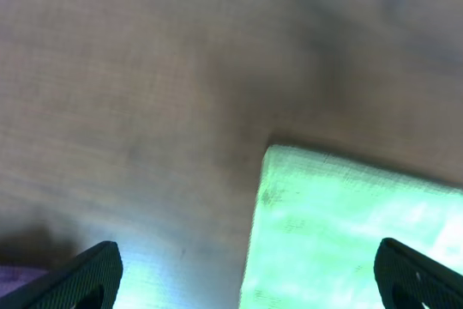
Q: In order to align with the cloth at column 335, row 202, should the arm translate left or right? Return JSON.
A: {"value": "right"}
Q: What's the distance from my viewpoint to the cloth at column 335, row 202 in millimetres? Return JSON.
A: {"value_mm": 233}
